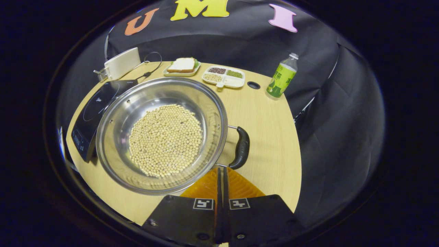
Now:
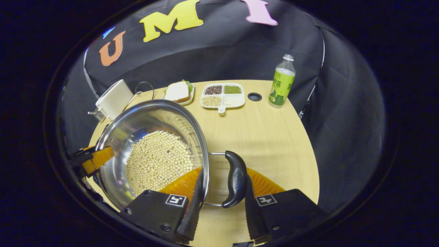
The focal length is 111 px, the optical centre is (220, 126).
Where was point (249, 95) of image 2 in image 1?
[248, 83]
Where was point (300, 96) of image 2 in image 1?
[296, 103]
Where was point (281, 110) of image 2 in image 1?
[275, 102]
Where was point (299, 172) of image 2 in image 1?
[283, 160]
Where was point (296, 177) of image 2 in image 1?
[278, 164]
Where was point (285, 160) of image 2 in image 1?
[270, 143]
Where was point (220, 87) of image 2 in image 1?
[224, 70]
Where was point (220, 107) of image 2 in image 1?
[218, 83]
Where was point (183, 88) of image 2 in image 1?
[190, 63]
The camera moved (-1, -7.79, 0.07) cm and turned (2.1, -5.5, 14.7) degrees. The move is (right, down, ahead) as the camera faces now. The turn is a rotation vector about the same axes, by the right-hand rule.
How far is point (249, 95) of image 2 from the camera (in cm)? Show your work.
In image 1: (248, 83)
Lens distortion: too large to triangulate
Depth: about 40.9 cm
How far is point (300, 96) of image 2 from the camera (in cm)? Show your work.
In image 1: (296, 103)
Lens distortion: too large to triangulate
Depth: about 66.7 cm
